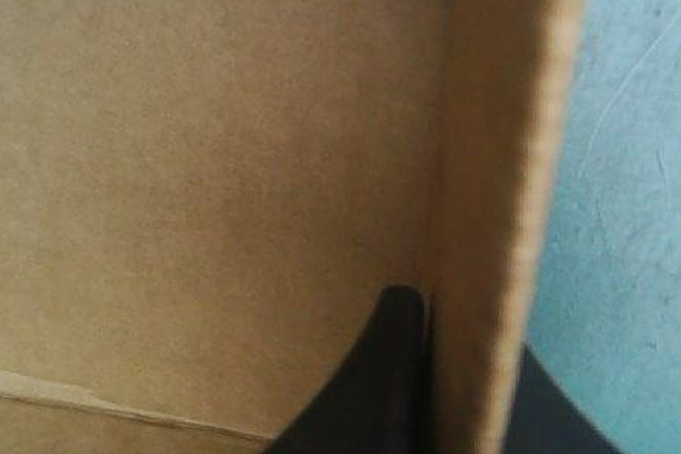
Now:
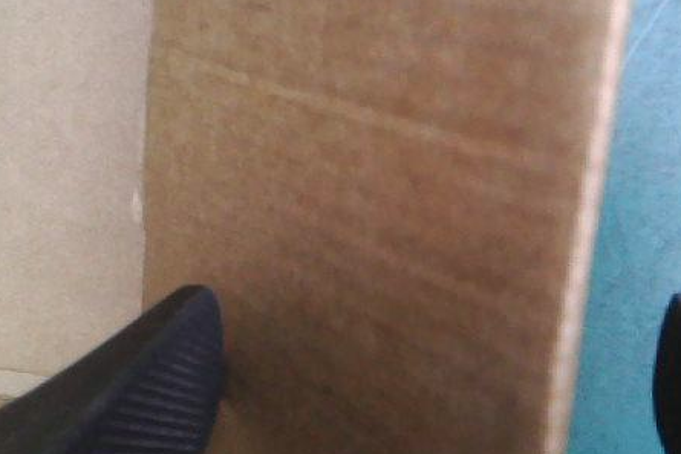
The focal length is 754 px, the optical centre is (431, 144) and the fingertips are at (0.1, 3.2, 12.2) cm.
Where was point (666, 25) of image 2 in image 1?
[630, 90]
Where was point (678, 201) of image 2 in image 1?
[640, 205]
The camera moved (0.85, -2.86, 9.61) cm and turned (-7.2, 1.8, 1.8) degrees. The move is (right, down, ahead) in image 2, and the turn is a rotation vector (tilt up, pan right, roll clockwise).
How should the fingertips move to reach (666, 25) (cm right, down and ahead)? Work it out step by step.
Match in image 1: (630, 90)
Lens distortion: small
Without the rotation = (630, 90) rotated by (7.2, -1.8, -1.8) degrees = (605, -12)
Shift in x = 605 − 666 = -61 px
Pixels from centre = 605 − 431 = 174 px
Depth = (focal length × move right − pixels from centre × move ahead) / shift = (754 × 0.85 − 174 × 9.61) / (-61) = (640.9 − 1672.14) / (-61) = -1031.24 / (-61) = 16.9 cm
Right of the camera = (x − centre x) × depth / focal length = (666 − 431) × 16.9 / 754 = 5.3 cm
Down from the camera = (y − centre y) × depth / focal length = (25 − 144) × 16.9 / 754 = -2.7 cm
Offset = (right, down, depth) − fingertips = (5.3, -2.7, 16.9) − (0.1, 3.2, 12.2) = (5.2, -5.9, 4.7) cm
Would closing now pinch that exact spot? no
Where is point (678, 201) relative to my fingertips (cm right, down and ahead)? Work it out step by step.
Match in image 1: (640, 205)
Lens distortion: small
Without the rotation = (640, 205) rotated by (7.2, -1.8, -1.8) degrees = (615, 104)
Shift in y = 104 − 201 = -97 px
Pixels from centre = 104 − 144 = -40 px
Depth = (focal length × move down − pixels from centre × move ahead) / shift = (754 × (-2.86) − (-40) × 9.61) / (-97) = (-2156.44 − (-384.4)) / (-97) = -1772.04 / (-97) = 18.3 cm
Right of the camera = (x − centre x) × depth / focal length = (678 − 431) × 18.3 / 754 = 6.0 cm
Down from the camera = (y − centre y) × depth / focal length = (201 − 144) × 18.3 / 754 = 1.4 cm
Offset = (right, down, depth) − fingertips = (6.0, 1.4, 18.3) − (0.1, 3.2, 12.2) = (5.9, -1.8, 6.1) cm
Would closing now pinch that exact spot? no
